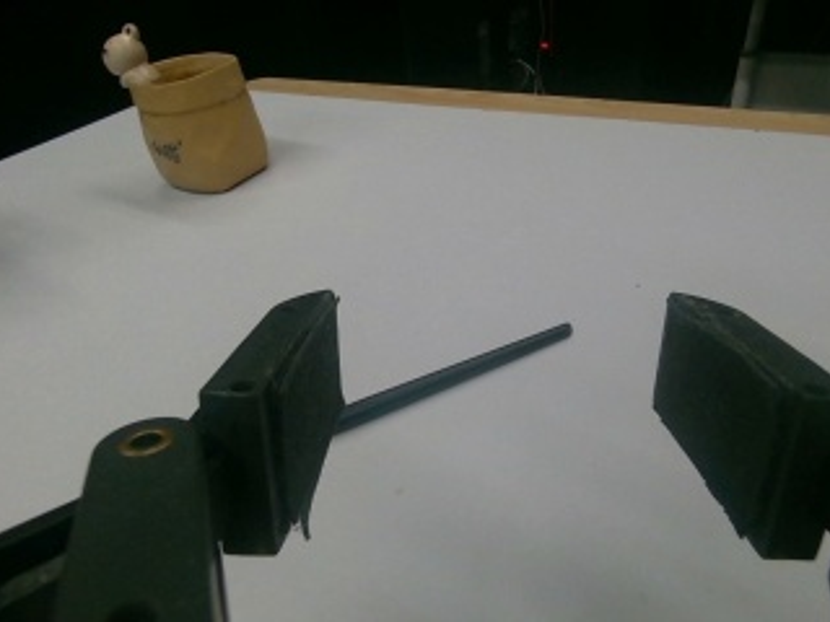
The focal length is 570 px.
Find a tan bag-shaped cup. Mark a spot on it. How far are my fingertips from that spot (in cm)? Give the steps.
Where the fingertips would meet: at (494, 343), depth ≈ 11.2 cm
Tan bag-shaped cup: at (198, 112), depth ≈ 36.3 cm
Ahead = object depth - fingertip depth = 36.3 - 11.2 = 25.1 cm
Right of the fingertips ≈ -17.2 cm
Down from the fingertips ≈ -13.5 cm
Total distance = √(ahead² + right² + down²) = √(25.1² + (-17.2)² + (-13.5)²) = 33.3 cm
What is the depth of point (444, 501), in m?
0.18
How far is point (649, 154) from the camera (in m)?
0.35
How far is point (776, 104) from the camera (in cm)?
146.5
